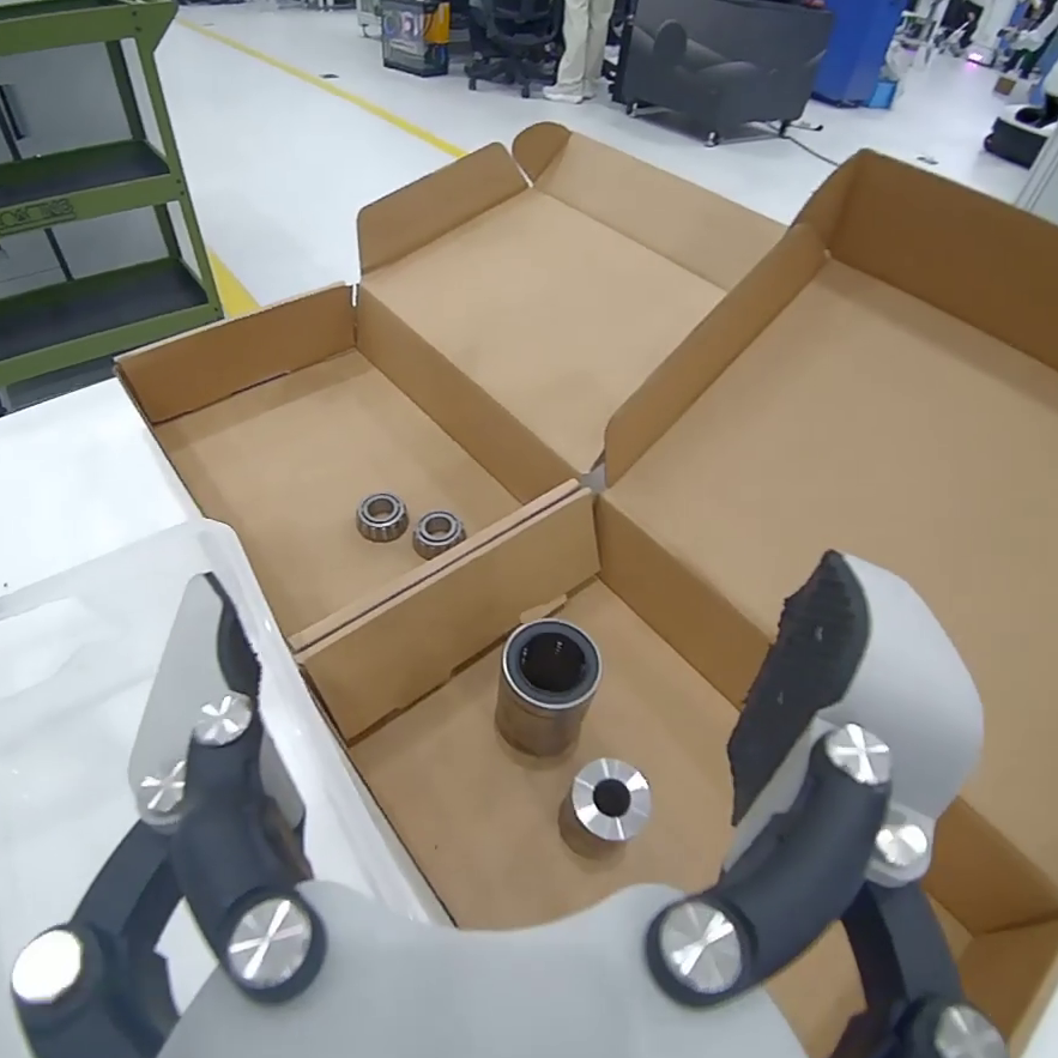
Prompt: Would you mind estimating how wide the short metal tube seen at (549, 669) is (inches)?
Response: I'd say 1.8 in.

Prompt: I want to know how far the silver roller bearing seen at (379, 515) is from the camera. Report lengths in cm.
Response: 42.7 cm or so.

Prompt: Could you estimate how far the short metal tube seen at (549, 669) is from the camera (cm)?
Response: The short metal tube seen at (549, 669) sits about 31.1 cm away.

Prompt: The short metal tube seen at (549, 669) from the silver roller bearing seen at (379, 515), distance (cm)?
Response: My estimate is 19.0 cm.

